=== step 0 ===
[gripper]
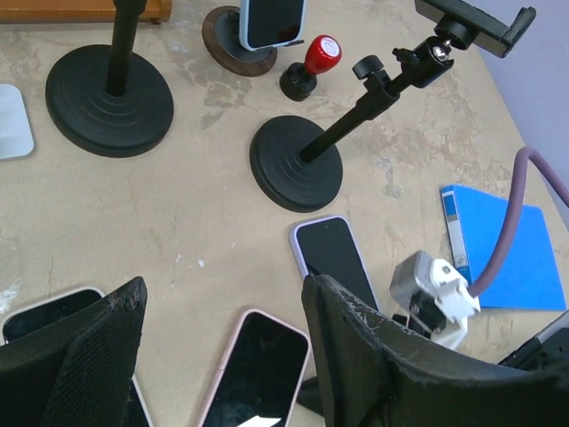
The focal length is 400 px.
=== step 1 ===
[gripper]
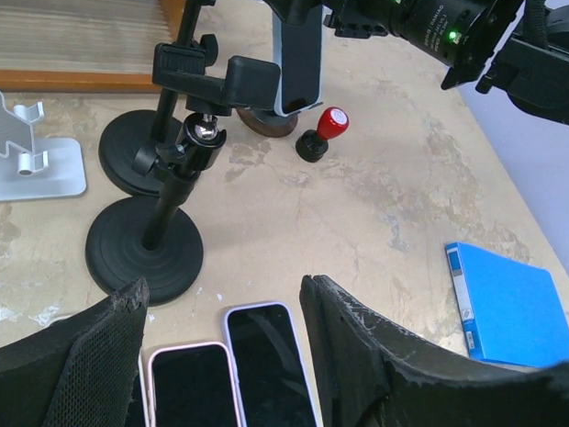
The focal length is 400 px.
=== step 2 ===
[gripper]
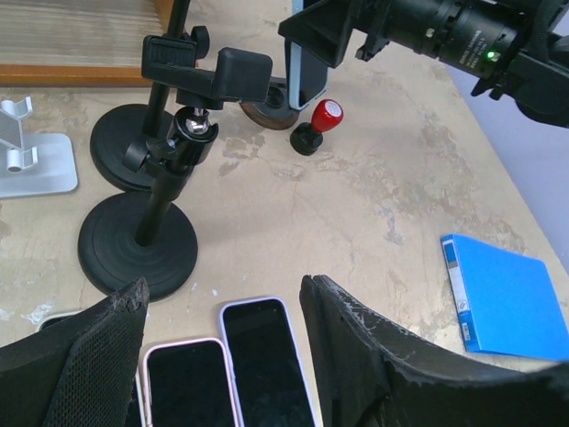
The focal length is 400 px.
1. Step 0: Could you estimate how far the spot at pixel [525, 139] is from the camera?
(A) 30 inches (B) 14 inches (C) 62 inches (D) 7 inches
A
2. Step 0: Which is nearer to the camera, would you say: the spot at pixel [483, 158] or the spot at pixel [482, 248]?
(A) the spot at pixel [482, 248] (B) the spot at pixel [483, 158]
A
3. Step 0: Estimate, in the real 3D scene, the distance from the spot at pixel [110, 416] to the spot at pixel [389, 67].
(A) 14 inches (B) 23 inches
B
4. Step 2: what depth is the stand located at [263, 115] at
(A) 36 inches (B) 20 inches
B
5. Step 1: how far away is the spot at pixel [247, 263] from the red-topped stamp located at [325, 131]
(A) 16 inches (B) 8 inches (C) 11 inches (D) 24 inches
B
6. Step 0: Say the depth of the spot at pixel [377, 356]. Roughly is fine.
3 inches
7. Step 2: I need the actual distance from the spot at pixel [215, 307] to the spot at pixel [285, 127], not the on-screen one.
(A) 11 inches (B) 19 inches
A
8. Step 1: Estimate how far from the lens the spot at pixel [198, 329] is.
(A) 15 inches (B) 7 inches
A
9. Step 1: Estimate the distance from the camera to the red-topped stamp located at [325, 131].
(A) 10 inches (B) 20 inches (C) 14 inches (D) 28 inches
B
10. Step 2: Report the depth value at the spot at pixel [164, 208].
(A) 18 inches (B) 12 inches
B
